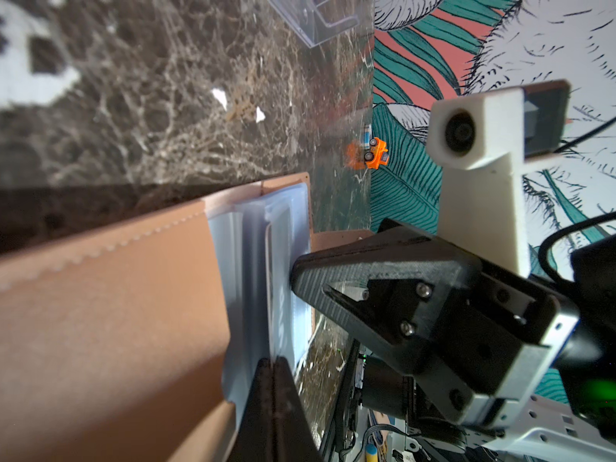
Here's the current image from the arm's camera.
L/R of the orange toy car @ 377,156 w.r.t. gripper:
right
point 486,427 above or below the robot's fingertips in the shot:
below
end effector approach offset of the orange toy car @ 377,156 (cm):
36
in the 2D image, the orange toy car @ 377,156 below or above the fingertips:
above
